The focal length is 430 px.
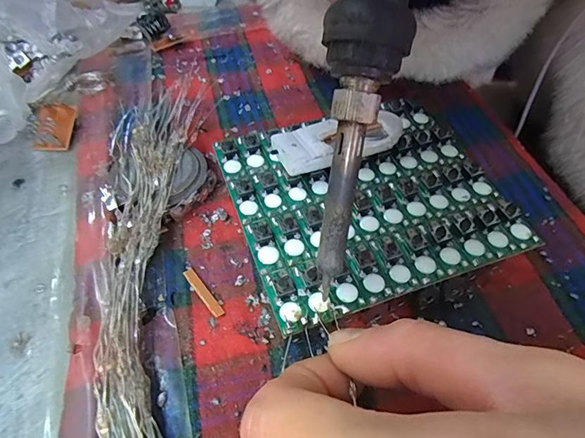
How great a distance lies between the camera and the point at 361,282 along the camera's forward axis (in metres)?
0.14

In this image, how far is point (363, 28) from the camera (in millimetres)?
103

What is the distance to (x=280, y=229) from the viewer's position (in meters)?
0.15

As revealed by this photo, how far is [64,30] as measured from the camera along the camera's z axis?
0.21 m

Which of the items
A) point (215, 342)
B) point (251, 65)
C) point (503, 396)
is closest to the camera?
point (503, 396)

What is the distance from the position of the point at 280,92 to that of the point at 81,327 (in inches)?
5.80

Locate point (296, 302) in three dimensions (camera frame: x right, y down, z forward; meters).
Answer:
(0.001, 0.026, 0.134)

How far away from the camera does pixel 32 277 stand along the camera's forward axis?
15.9cm

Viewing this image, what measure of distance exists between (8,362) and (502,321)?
16.4cm

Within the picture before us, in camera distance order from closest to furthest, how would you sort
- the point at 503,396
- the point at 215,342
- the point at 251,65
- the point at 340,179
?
1. the point at 503,396
2. the point at 340,179
3. the point at 215,342
4. the point at 251,65

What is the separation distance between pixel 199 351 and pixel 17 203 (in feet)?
0.35

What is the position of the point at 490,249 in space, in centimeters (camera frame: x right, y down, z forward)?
(6.7, 1.0, 14.5)

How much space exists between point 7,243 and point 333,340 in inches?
5.35

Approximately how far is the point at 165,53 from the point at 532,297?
21.7cm

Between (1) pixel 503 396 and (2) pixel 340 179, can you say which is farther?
(2) pixel 340 179

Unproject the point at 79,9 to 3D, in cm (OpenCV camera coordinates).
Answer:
(-10.6, -10.4, 21.3)

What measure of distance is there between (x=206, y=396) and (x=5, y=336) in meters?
0.07

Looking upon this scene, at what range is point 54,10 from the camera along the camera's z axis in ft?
0.68

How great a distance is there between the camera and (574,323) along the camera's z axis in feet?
0.47

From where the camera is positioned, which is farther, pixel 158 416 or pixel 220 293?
pixel 220 293

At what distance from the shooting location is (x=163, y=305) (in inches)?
5.82

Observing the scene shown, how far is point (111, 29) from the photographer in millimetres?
219

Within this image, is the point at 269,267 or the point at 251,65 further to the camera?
the point at 251,65
